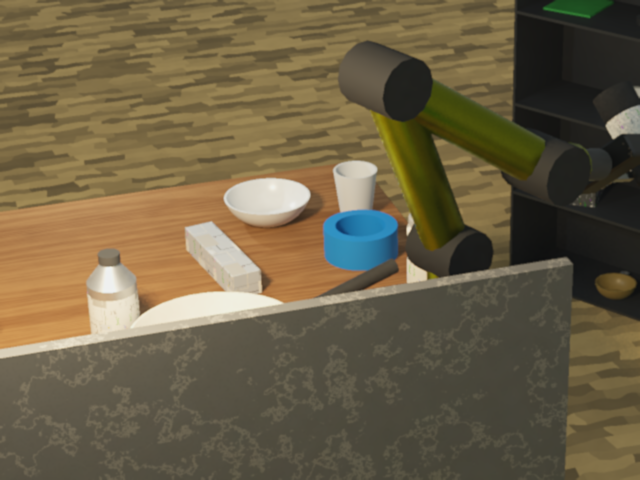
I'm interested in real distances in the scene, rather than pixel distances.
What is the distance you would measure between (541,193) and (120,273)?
0.584m

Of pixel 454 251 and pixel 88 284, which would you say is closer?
pixel 454 251

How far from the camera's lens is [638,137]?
226.2cm

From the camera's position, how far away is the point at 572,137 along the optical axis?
3.805 m

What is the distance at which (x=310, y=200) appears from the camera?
9.052ft

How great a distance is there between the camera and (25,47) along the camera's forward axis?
5.325 meters

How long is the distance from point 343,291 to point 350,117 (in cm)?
240.0

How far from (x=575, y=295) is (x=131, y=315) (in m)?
1.636

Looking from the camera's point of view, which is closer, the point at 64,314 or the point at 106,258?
the point at 106,258

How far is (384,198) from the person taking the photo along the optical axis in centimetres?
275.7

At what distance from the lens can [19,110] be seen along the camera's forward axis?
4844 mm

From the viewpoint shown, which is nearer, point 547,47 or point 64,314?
point 64,314

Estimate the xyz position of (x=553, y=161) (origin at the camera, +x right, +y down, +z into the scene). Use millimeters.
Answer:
(286, -96, 2086)

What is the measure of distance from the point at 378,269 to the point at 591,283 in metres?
1.496

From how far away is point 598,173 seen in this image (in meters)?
2.221

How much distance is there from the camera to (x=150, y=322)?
7.665 ft

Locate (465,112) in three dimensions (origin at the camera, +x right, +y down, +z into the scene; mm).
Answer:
(175, -153, 2046)
